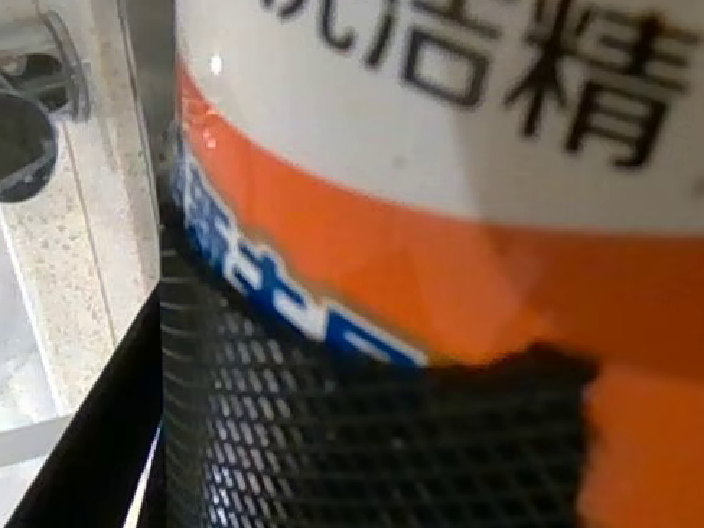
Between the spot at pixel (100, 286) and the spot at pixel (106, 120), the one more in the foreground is the spot at pixel (106, 120).
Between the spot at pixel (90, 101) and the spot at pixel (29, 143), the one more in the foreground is the spot at pixel (29, 143).
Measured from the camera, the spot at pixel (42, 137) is 380 millimetres away.
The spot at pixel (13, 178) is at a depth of 377 millimetres.
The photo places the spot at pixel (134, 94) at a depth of 425 millimetres.
